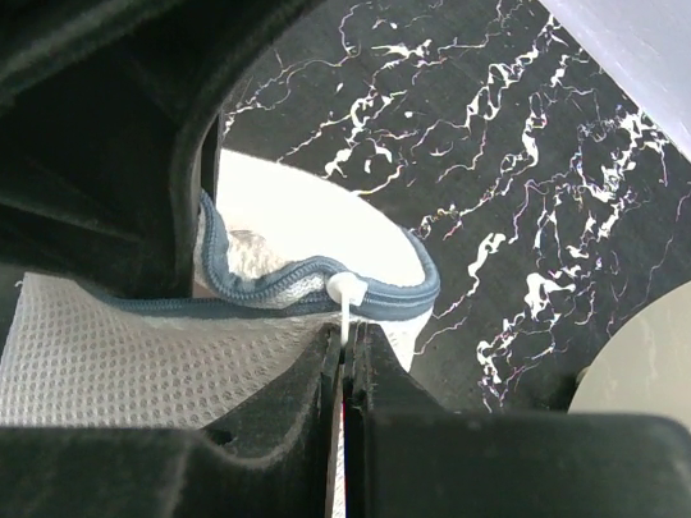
**Estimate depth: the point at (294, 312).**
13.8 cm

**Could you estimate how far the point at (225, 317) is from the camera?**
14.0 cm

**Along the viewing direction, how far away is the point at (442, 266)?**
40.0 cm

**From where this photo was taken, how far away is the point at (62, 322)?**
16.7 cm

**Check whether the distance from the camera to the point at (129, 365) is below 30 cm.**
Yes

